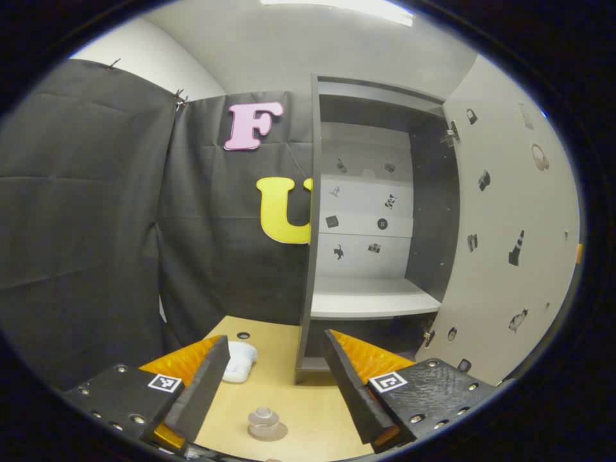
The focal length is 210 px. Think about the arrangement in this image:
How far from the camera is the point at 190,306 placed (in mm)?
857

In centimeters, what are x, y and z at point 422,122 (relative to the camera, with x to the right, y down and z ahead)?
(37.9, -38.4, 48.6)

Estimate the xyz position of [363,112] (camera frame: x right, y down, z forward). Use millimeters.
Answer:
(187, -410, 519)

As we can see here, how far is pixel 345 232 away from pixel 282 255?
0.315 metres

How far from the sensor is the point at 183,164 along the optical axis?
0.826 m

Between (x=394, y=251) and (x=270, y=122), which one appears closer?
(x=394, y=251)

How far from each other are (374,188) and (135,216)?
0.992 m

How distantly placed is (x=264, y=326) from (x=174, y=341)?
61.5 cm

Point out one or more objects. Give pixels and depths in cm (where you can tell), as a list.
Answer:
- small clear bottle [263,418]
- table [277,359]: 62.7 cm
- cabinet [318,212]: 40.7 cm

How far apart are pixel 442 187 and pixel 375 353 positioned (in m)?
0.565

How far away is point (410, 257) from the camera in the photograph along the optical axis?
0.682 meters

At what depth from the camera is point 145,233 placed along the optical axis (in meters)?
0.721

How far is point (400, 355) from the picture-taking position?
0.476 meters

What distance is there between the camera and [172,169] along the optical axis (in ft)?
2.692

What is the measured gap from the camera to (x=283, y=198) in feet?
2.832

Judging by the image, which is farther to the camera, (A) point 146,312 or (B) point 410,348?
(A) point 146,312

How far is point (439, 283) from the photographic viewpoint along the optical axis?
478 millimetres

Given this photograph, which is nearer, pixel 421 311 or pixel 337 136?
pixel 421 311
